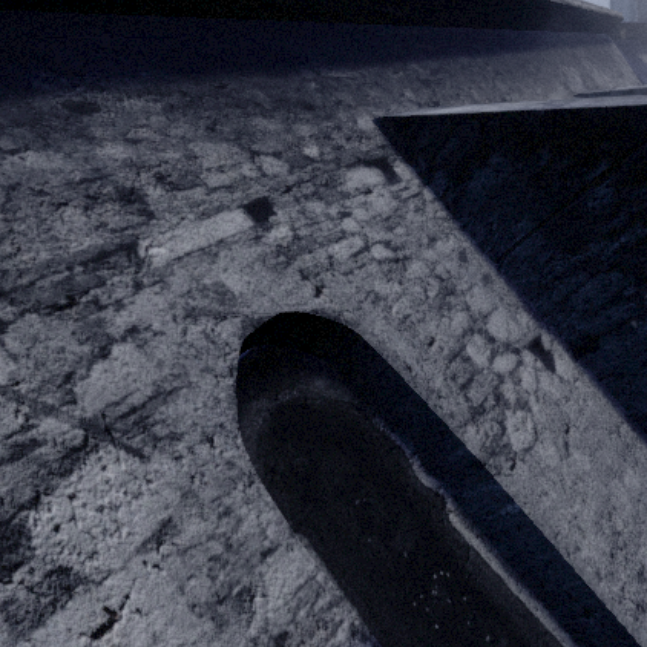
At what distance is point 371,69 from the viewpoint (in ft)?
12.3

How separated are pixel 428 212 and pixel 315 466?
1786mm

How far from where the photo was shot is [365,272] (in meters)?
2.54

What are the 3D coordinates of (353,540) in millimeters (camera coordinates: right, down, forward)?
(135, 949, 2106)

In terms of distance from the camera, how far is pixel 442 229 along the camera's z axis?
310 cm

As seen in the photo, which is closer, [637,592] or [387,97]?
[637,592]

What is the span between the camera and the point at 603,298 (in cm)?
286

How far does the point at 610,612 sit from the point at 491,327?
1.52 metres

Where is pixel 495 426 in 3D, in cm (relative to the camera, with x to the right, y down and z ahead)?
(88, 53, 241)

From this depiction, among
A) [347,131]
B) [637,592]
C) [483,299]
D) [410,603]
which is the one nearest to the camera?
[410,603]

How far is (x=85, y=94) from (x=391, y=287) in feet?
5.40

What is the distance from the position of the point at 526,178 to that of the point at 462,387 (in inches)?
52.8

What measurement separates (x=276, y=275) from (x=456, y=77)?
11.0ft

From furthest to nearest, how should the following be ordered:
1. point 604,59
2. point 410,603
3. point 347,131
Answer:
point 604,59, point 347,131, point 410,603

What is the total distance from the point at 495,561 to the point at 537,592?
0.27 m

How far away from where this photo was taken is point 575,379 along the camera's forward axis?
2959mm

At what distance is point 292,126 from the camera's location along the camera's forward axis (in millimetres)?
2885

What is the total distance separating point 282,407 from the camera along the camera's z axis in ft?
7.49

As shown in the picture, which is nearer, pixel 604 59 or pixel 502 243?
pixel 502 243

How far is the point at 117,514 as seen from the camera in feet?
4.84

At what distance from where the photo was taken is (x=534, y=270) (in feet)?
10.1

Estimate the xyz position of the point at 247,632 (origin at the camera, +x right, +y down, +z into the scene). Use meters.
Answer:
(-0.22, 0.93, 1.46)

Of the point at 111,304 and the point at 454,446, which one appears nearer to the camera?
the point at 111,304
